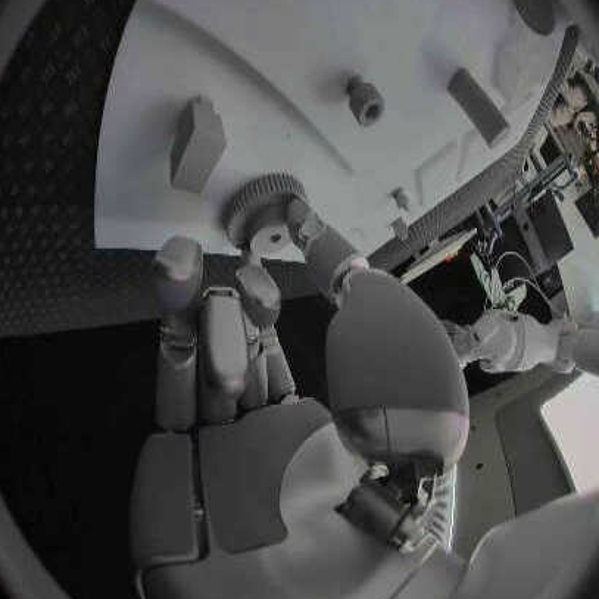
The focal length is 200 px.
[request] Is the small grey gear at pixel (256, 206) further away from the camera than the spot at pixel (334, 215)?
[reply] Nope
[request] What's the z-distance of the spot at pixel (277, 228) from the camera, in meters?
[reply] 0.12 meters
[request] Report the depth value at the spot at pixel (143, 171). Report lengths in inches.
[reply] 3 inches
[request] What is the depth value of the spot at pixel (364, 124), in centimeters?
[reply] 6 centimeters
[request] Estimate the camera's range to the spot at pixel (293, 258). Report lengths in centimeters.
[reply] 23 centimeters
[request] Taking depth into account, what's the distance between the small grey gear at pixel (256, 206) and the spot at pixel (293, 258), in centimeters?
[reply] 12 centimeters
